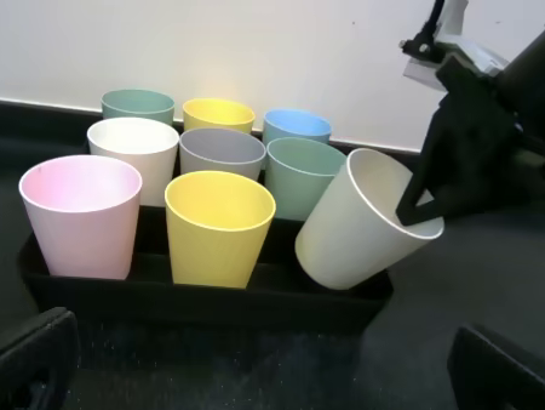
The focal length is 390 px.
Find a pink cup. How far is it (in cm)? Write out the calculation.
Position in the image: (82, 212)
Edge pixels: (26, 212), (137, 219)
Apparent span = √((137 − 26)² + (219 − 212)²) = 111 px
Physical span ≈ 6.8 cm
Distance = focal length × physical span / apparent span = 390 × 6.8 / 111 = 23.9 cm
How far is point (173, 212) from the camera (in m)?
0.242
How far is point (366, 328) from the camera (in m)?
0.300
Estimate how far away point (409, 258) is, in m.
0.406
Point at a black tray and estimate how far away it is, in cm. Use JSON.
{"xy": [216, 302], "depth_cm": 26.6}
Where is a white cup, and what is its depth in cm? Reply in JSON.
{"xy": [356, 225], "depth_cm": 24.6}
